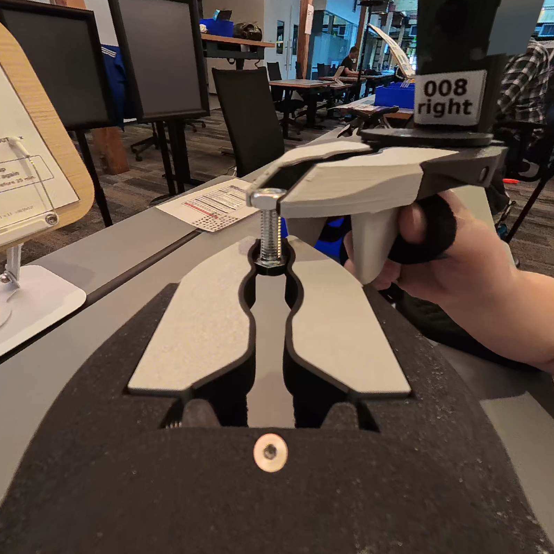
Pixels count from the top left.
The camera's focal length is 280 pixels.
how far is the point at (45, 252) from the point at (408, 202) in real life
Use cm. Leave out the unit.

217.4

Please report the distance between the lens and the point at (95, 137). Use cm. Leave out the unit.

255.6

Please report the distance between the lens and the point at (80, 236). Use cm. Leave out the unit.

184.9

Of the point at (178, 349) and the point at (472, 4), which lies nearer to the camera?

point at (178, 349)

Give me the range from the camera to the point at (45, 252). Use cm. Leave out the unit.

169.8

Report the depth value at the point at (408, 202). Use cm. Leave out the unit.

11.0

